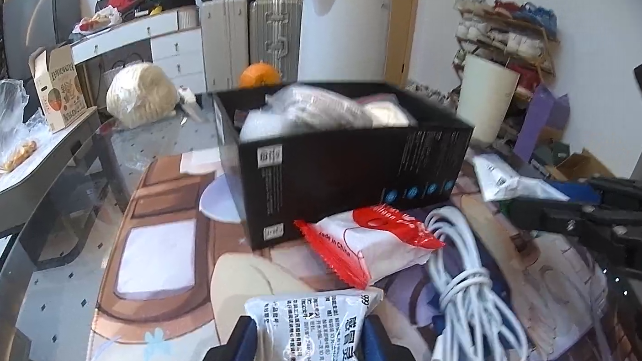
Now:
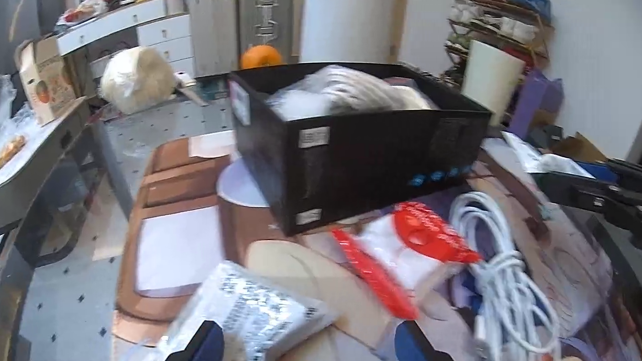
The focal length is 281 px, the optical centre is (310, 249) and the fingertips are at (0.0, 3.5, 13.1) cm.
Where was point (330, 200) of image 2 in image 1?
[293, 216]
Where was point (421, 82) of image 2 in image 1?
[404, 97]
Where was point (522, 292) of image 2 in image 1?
[488, 312]
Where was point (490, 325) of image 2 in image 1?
[450, 347]
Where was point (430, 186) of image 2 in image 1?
[405, 202]
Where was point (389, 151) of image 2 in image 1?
[353, 167]
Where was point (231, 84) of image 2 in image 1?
[214, 104]
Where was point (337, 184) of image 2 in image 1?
[300, 201]
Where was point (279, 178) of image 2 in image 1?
[242, 195]
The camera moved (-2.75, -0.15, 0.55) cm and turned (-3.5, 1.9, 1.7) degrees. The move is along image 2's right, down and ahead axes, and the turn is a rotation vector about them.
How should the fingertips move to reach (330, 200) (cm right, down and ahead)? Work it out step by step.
Same point in image 1: (293, 216)
Lens distortion: small
Without the rotation = (293, 216) rotated by (3.5, -1.9, -1.7) degrees = (282, 199)
Disparity in x = 282 - 330 = -48 px
Pixels from centre = 282 - 310 = -28 px
Depth = (focal length * move right - pixels from centre * move ahead) / disparity = (281 * (-2.75) - (-28) * 0.55) / (-48) = (-772.75 - (-15.4)) / (-48) = -757.35 / (-48) = 15.8 cm
Right of the camera = (x - centre x) * depth / focal length = (330 - 310) * 15.8 / 281 = 1.1 cm
Down from the camera = (y - centre y) * depth / focal length = (200 - 249) * 15.8 / 281 = -2.8 cm
Offset = (right, down, depth) - fingertips = (1.1, -2.8, 15.8) - (0.0, 3.5, 13.1) = (1.1, -6.3, 2.7) cm
Would closing now pinch that exact spot? no
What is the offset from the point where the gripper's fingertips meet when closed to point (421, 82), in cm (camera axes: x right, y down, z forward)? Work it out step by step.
Same point in image 1: (404, 97)
Lens distortion: too large to triangulate
Estimated depth ~ 21.6 cm
Right of the camera ~ 10.5 cm
Down from the camera ~ -15.9 cm
Offset = (right, down, depth) - fingertips = (10.5, -15.9, 21.6) - (0.0, 3.5, 13.1) = (10.5, -19.4, 8.5) cm
Would closing now pinch that exact spot? no
